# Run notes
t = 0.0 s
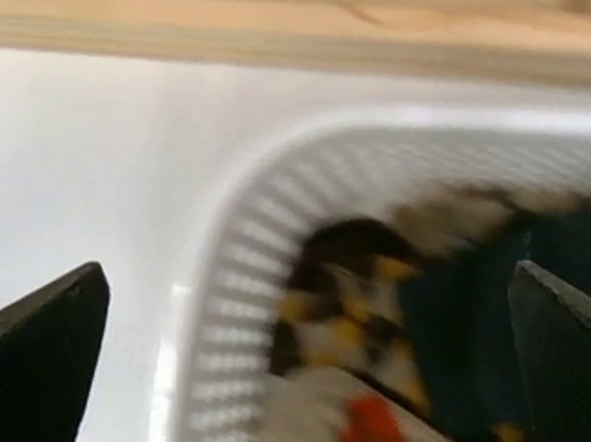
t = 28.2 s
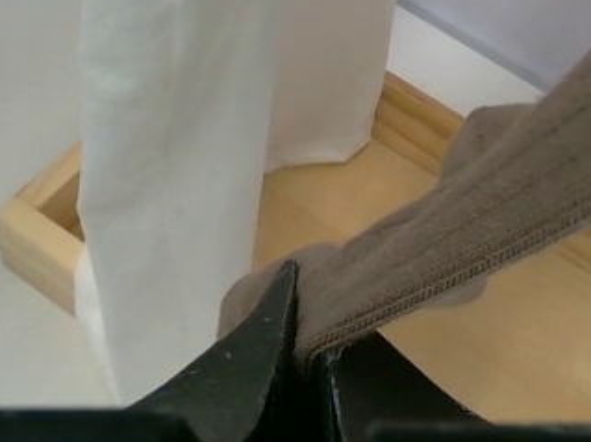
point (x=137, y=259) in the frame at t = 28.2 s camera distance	255 millimeters
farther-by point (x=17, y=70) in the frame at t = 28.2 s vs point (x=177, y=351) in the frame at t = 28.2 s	176 millimeters
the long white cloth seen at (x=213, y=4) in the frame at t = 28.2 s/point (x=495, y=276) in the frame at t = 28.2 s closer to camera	the long white cloth seen at (x=213, y=4) in the frame at t = 28.2 s
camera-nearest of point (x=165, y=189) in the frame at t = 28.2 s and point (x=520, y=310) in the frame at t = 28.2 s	point (x=165, y=189) in the frame at t = 28.2 s
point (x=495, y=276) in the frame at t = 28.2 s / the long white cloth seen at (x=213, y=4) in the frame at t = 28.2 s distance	327 millimeters
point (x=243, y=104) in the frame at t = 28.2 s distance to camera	213 millimeters
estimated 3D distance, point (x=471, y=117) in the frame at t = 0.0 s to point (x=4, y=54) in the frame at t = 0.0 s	285 millimeters
